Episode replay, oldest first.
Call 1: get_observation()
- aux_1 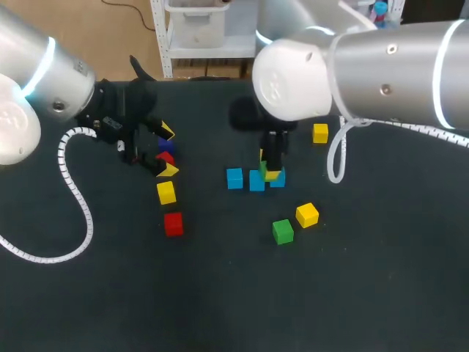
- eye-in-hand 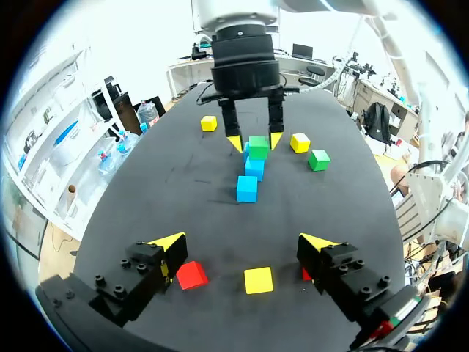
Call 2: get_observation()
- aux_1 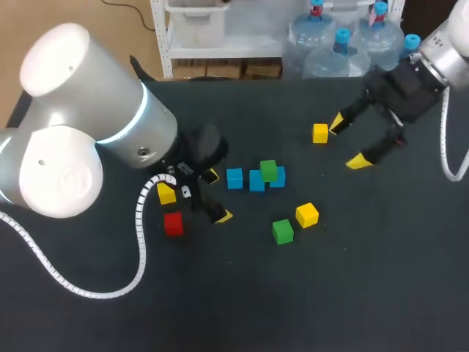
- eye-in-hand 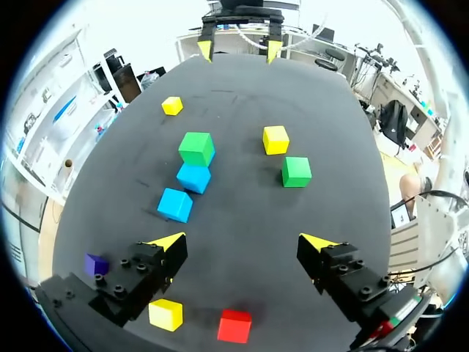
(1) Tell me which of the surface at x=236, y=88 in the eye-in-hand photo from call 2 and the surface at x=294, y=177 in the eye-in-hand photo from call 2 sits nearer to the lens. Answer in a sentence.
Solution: The nearer one is the surface at x=294, y=177 in the eye-in-hand photo from call 2.
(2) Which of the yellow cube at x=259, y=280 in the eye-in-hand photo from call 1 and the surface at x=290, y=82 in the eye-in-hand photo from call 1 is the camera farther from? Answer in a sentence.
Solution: The surface at x=290, y=82 in the eye-in-hand photo from call 1 is the more distant one.
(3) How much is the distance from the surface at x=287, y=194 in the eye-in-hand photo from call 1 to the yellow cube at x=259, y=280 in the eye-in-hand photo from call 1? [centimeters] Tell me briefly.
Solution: Looks like 14.8 cm.
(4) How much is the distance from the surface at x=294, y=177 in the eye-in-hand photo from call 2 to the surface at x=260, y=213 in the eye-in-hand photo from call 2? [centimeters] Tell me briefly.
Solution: ~6.0 cm
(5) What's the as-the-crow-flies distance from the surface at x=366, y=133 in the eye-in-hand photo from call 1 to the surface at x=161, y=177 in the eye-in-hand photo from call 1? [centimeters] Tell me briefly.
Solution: ~190.1 cm
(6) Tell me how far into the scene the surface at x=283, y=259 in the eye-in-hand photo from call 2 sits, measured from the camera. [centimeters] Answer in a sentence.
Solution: Its depth is about 15.6 cm.
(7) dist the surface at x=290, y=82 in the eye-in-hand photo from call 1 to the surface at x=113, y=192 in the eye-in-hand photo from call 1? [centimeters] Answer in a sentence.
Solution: I get 282.6 cm.
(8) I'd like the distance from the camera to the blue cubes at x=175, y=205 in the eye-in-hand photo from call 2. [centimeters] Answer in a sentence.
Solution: It's roughly 16.0 cm from the lens.
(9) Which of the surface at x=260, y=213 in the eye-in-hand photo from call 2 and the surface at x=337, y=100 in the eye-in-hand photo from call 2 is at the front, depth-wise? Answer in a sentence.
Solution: The surface at x=260, y=213 in the eye-in-hand photo from call 2 is closer to the camera.
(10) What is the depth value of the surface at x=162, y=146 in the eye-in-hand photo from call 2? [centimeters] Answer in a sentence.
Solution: The depth is 24.3 cm.
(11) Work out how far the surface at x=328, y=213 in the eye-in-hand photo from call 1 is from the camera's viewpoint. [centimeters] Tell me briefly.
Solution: Depth: 22.4 cm.
